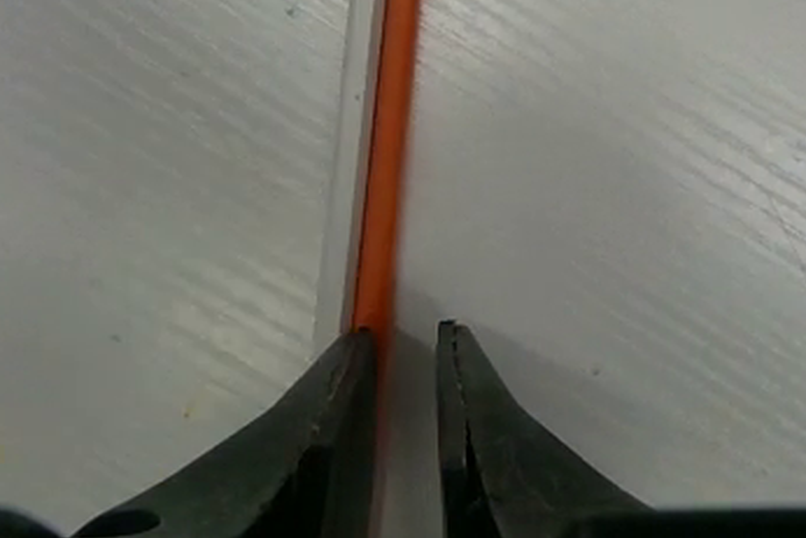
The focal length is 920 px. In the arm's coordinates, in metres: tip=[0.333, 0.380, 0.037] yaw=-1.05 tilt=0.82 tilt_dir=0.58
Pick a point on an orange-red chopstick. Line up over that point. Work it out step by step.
Orange-red chopstick: pixel (373, 313)
Going straight down, the gripper lands at: (410, 337)
Error right in the image ≈ -0.006 m
Error up in the image ≈ 0.004 m
Image right, in the arm's axes = (cos(yaw), sin(yaw)) = (cos(-1.05), sin(-1.05)) = (0.498, -0.867)
Image up, in the arm's axes = (-sin(yaw), cos(yaw)) = (0.867, 0.498)
Move = error right × image right + error up × image up = -0.006 × (0.498, -0.867) + 0.004 × (0.867, 0.498) = (0.000, 0.007) m
Target = tip + move = (0.333, 0.380) + (0.000, 0.007) = (0.333, 0.387) m
Distance to move = √(0.000² + 0.007²) = 0.007 m
Already lined up (within 0.02 m)? 0.007 < 0.02, so yes
